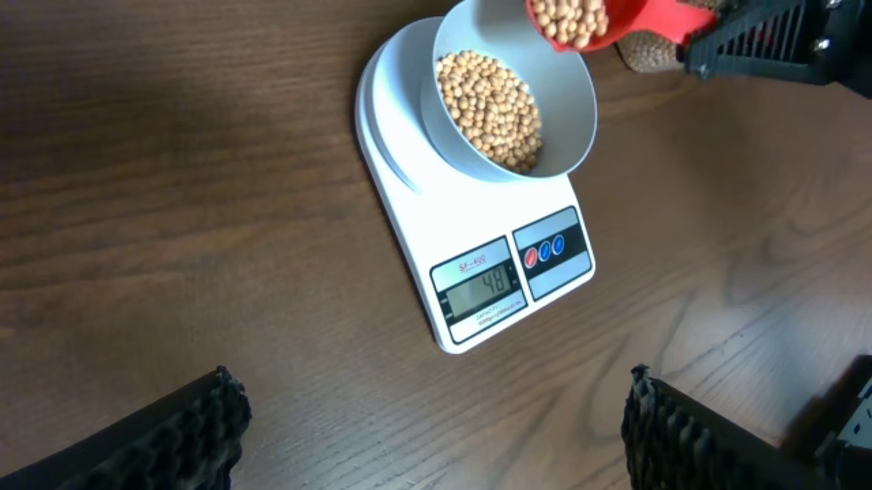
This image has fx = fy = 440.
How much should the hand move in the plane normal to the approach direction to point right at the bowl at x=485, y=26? 3.1 centimeters right, then 7.4 centimeters up
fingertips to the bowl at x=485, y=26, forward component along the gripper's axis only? Approx. 25.7 centimeters
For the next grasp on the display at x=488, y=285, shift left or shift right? Right
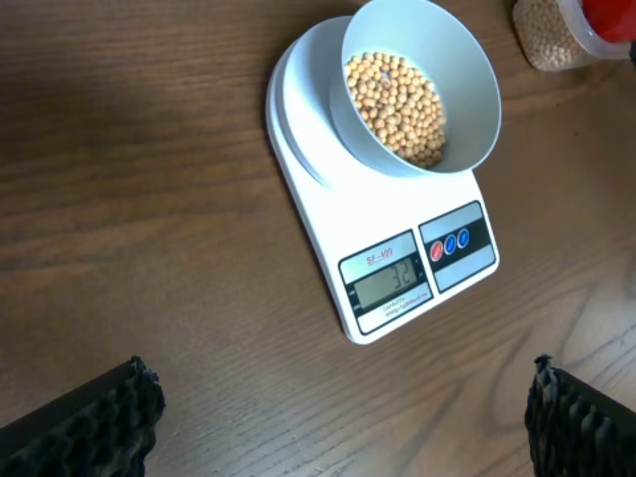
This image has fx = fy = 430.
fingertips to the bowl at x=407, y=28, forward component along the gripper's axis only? Approx. 25.6 centimeters
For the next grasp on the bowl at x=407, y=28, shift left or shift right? Right
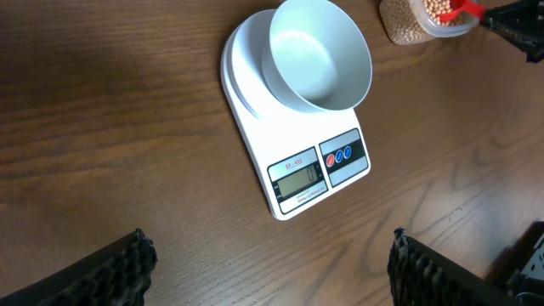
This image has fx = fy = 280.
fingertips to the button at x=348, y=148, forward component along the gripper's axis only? Approx. 24.2 centimeters
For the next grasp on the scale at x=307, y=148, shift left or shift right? Right
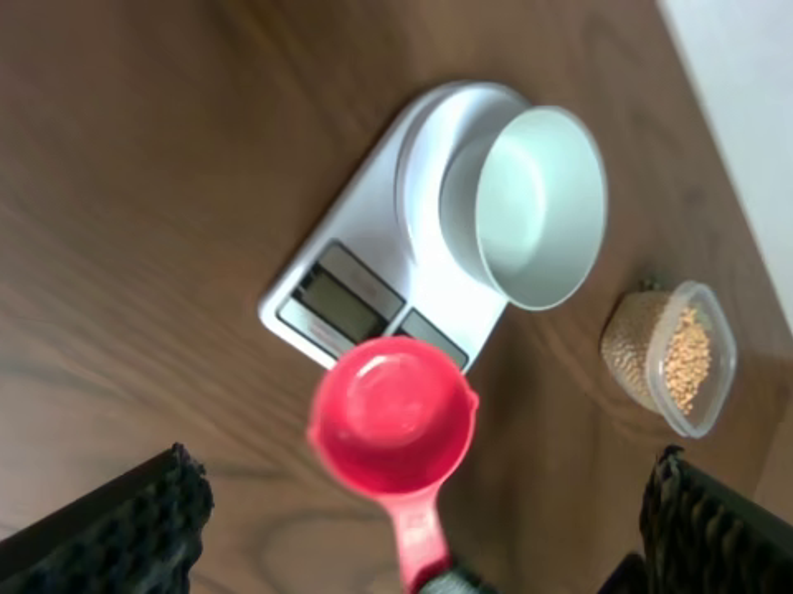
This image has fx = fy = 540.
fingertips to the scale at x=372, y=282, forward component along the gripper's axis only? Approx. 22.6 centimeters
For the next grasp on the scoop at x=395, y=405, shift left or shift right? Left
